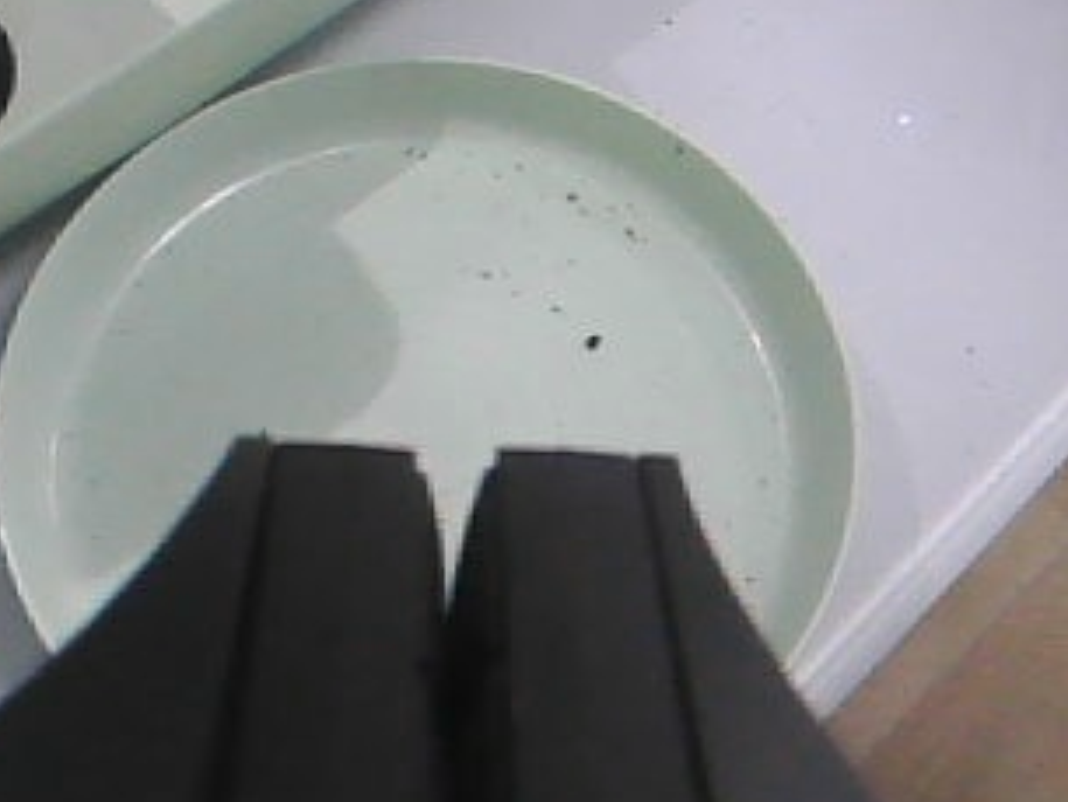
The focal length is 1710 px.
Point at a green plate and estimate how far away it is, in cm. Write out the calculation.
Position in the image: (449, 260)
Endpoints: (10, 347), (843, 367)
Size in pixels = √((843 − 10)² + (367 − 347)²) = 833 px
Actual size ≈ 18.1 cm
Distance = focal length × actual size / size in pixels = 1710 × 18.1 / 833 = 37.2 cm
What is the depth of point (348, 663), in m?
0.090
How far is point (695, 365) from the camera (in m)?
0.392
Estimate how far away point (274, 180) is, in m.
0.415
